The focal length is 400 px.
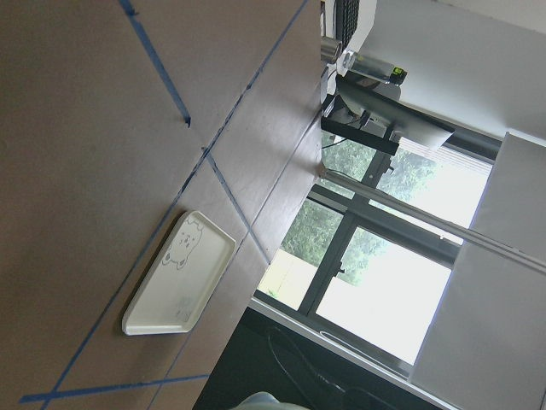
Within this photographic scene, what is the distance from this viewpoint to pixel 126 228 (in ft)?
1.71

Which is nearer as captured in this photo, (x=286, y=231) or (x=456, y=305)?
(x=286, y=231)

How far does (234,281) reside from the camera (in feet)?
3.47

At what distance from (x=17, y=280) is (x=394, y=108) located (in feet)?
2.84

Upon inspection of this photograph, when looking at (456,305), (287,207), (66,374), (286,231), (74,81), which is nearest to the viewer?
(74,81)

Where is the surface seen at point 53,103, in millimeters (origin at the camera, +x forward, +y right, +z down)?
(346, -192, -90)

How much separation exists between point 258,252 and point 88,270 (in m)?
0.70

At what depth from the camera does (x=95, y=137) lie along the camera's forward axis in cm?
40.6

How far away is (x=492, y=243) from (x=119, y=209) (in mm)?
1199

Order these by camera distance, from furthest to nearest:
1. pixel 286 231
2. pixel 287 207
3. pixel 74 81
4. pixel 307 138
pixel 286 231 > pixel 287 207 > pixel 307 138 > pixel 74 81

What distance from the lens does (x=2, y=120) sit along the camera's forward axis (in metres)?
0.31

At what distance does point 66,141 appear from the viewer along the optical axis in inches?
14.77

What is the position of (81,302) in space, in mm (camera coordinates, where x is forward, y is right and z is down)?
(499, -242, 120)

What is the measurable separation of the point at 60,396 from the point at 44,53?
0.46 metres

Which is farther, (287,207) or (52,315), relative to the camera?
(287,207)

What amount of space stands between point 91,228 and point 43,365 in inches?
7.23

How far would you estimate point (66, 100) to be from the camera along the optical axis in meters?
0.36

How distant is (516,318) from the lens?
2090 mm

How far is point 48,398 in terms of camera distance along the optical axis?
51.8cm

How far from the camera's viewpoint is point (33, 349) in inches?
17.93

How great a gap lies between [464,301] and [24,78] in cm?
232.8

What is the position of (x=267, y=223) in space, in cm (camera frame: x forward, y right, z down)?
(111.6, -1.7, 4.5)

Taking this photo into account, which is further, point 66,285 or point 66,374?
point 66,374
